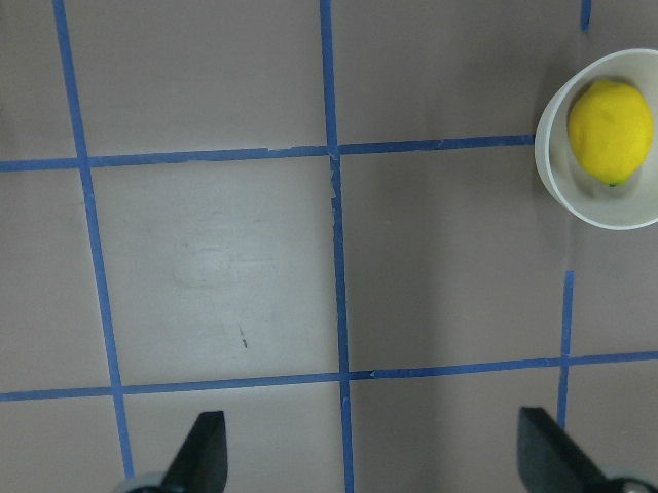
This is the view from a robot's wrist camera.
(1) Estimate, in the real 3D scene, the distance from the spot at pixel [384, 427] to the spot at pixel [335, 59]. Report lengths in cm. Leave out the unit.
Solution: 38.9
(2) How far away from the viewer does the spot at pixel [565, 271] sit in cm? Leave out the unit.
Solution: 49.7
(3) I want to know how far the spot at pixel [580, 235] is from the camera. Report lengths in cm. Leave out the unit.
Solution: 49.0
